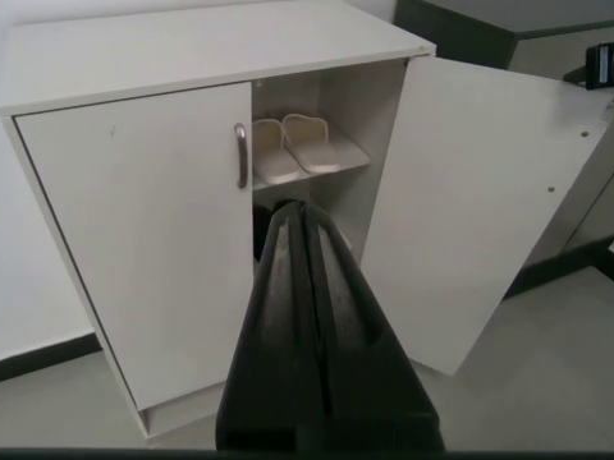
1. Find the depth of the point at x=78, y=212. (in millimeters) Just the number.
484
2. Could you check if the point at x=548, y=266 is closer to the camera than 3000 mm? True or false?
true
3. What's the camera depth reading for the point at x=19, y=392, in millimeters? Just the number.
907
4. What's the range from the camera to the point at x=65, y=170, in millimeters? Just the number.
447
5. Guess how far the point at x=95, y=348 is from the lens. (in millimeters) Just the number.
1000
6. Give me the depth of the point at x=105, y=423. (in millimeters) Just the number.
901
